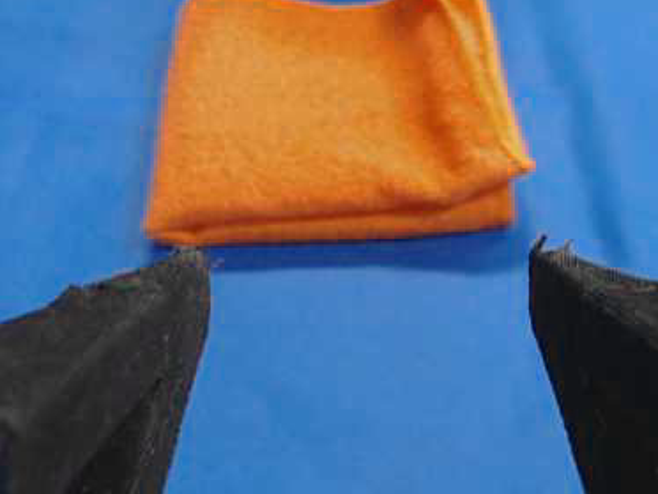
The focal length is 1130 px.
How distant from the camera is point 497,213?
0.427 metres

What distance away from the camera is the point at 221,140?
45.4 centimetres

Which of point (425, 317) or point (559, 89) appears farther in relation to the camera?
point (559, 89)

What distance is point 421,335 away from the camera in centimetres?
39.5

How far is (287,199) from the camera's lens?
428 millimetres

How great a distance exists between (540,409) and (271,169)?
0.141 metres

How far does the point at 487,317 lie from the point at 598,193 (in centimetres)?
8.1

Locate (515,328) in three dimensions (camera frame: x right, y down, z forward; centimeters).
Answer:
(6.6, 2.9, 39.7)

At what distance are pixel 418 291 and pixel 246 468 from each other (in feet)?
0.310

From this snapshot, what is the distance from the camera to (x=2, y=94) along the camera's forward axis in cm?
49.7

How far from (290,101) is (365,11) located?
3.07 inches

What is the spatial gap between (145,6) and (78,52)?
0.151 ft

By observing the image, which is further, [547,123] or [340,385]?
[547,123]

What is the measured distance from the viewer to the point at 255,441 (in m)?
0.366

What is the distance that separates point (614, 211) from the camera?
0.436 m

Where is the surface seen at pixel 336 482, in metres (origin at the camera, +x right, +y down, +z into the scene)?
(0.002, 0.074, 0.355)

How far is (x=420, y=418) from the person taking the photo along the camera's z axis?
37.1 cm

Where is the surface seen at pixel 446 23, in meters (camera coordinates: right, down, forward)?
(0.051, -0.096, 0.485)

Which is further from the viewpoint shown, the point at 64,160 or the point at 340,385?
the point at 64,160

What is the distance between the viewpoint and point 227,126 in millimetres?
460

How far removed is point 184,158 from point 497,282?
13.5 centimetres
